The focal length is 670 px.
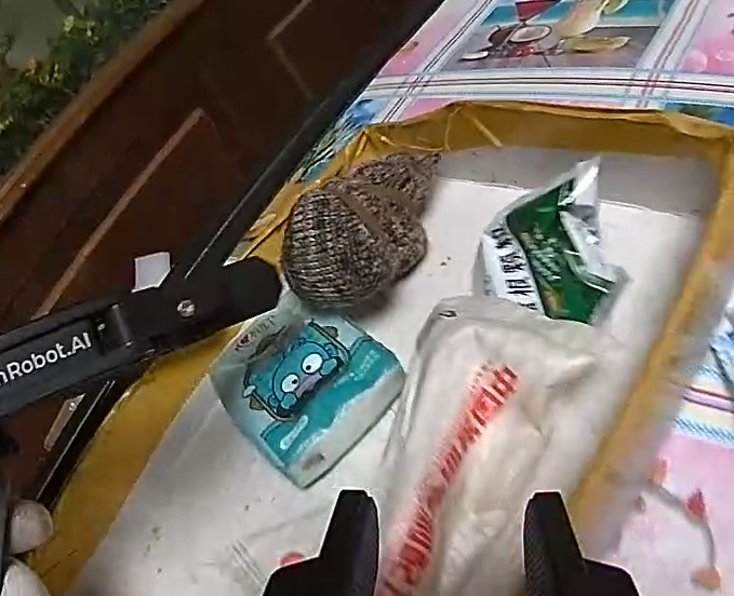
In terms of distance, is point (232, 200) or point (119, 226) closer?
point (232, 200)

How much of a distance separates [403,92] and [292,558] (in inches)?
10.60

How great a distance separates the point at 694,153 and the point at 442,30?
0.257 m

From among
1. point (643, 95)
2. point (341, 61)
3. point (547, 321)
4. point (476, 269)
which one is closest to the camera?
point (547, 321)

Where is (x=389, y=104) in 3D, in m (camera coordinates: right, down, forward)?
(0.011, -0.112, 0.375)

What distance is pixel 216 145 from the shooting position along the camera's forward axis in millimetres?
1086

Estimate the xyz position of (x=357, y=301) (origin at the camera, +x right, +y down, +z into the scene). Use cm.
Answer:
(-0.4, 0.1, 25.0)

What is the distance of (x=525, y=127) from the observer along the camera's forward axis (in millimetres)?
244

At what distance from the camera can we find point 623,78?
287 millimetres

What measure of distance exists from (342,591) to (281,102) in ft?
3.796

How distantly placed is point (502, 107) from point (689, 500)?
159mm

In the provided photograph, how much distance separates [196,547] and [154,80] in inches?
35.56

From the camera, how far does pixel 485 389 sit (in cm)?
17.4

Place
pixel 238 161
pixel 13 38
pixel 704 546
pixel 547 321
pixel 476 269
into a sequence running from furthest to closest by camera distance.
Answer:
pixel 238 161
pixel 13 38
pixel 476 269
pixel 547 321
pixel 704 546

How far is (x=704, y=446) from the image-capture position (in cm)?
16.9

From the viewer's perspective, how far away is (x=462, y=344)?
0.182 meters

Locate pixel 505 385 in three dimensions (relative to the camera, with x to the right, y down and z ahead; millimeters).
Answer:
(37, 23, 173)

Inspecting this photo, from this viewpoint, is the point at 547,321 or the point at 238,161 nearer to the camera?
the point at 547,321

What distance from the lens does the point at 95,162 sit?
933 millimetres

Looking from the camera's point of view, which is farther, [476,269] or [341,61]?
[341,61]

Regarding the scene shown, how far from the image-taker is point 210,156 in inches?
42.61

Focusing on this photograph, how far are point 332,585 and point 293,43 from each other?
1.191 metres

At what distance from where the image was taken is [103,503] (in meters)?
0.257
